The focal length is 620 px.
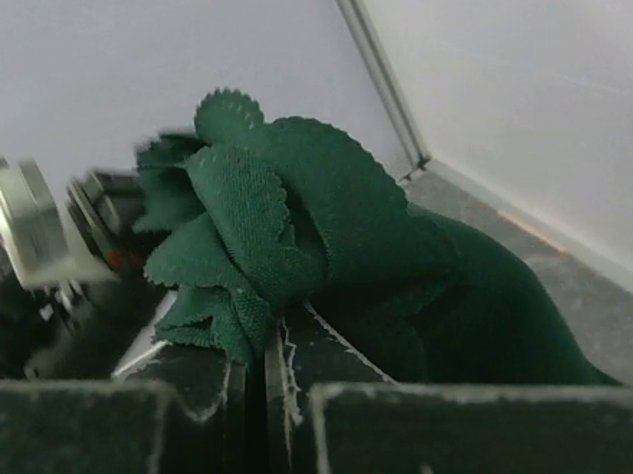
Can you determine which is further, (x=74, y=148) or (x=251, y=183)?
(x=74, y=148)

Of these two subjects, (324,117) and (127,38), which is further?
(324,117)

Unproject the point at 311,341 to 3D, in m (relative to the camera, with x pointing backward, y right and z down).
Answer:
(-0.094, -0.001, 0.015)

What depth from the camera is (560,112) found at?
2.177 ft

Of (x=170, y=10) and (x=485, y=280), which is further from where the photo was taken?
(x=170, y=10)

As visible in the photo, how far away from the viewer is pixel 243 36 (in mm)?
911

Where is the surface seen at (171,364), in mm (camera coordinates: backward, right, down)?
(-85, -20, 17)

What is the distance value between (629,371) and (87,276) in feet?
1.72

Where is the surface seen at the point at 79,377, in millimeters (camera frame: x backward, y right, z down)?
(-380, -147, 87)

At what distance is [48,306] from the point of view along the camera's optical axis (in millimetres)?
381

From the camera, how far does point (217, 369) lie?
0.270ft

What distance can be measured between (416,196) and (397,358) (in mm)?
877

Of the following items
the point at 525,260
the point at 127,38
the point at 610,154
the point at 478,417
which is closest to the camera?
the point at 478,417

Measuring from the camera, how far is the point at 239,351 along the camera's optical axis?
0.09 m

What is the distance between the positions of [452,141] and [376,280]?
870 millimetres

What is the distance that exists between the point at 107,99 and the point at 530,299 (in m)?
0.82

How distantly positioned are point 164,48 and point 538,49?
0.51 metres

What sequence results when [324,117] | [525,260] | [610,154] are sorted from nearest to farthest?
[610,154]
[525,260]
[324,117]

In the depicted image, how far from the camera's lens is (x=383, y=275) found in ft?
0.41

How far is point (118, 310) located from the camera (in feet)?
1.20

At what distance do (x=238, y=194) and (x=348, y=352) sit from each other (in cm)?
3.7

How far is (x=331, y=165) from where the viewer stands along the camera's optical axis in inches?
4.87

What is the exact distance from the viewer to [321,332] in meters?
0.10
